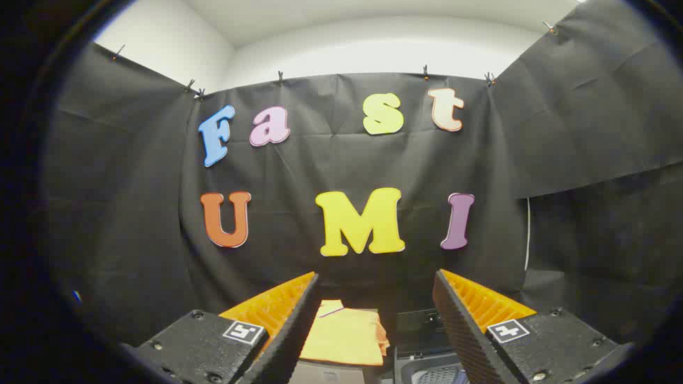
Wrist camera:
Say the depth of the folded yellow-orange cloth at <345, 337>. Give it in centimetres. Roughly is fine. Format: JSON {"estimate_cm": 41}
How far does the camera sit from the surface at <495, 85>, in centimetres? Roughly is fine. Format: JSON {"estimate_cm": 76}
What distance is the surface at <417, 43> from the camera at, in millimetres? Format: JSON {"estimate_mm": 1329}
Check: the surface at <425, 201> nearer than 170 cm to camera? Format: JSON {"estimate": true}
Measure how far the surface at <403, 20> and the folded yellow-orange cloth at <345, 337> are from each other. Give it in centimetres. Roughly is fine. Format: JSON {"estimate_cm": 240}
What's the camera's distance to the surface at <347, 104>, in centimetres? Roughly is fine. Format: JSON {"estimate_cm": 96}
